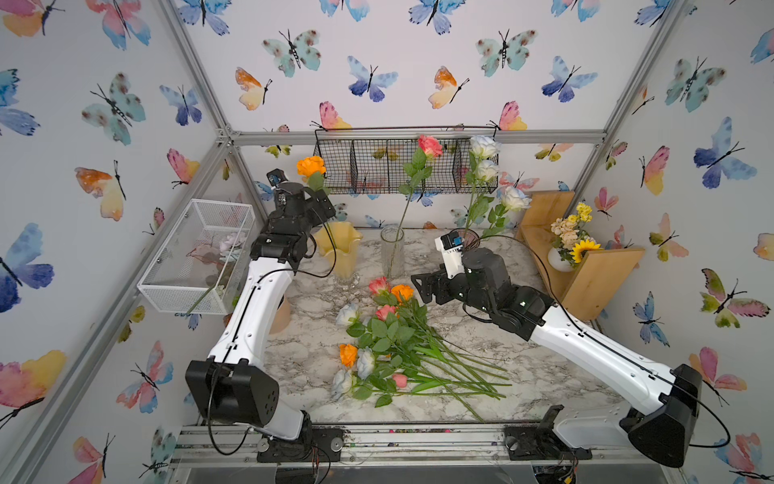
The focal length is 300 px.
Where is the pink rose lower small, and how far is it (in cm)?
(401, 380), 83.3 cm
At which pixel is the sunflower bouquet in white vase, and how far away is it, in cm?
(566, 234), 88.5 cm
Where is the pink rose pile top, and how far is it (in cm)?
(378, 284), 98.3 cm
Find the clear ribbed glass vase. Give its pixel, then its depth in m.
(392, 237), 0.982 m
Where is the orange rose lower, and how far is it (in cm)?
(348, 353), 86.0 cm
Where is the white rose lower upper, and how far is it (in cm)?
(365, 361), 83.5 cm
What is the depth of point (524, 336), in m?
0.520
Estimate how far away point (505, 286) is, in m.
0.546
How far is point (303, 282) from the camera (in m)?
1.072
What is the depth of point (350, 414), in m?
0.806
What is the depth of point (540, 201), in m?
1.062
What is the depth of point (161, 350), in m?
0.727
